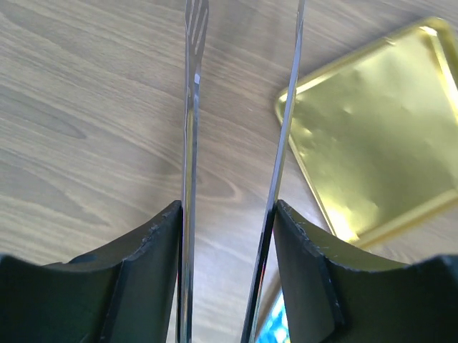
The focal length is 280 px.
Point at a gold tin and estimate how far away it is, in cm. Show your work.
Position in the image: (374, 136)
Endpoints: (353, 53), (432, 213)
Size in the image = √((432 - 353)² + (213 - 53)²) = 178 px
Real size ≈ 18.1 cm
Depth = focal length · real size / size in the image = 280 · 18.1 / 178 = 28.5 cm
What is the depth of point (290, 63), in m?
0.26
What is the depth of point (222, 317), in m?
0.29
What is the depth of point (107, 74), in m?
0.26
